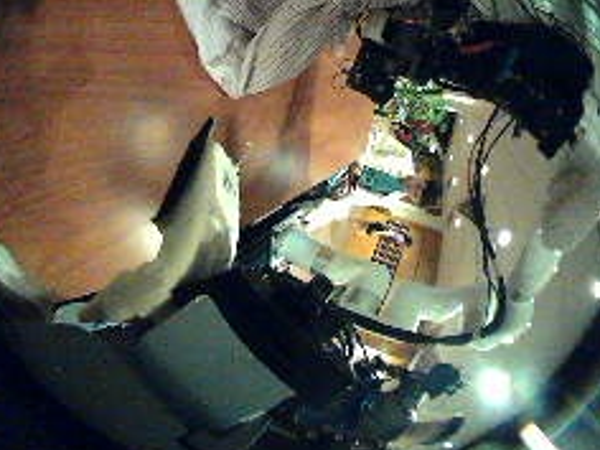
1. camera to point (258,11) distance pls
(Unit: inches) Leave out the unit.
4.4
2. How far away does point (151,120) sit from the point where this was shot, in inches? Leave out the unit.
5.3
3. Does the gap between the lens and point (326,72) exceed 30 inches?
Nope
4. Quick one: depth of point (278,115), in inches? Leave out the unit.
10.7
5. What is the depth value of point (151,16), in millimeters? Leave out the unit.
67
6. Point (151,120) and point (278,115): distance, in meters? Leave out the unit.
0.197
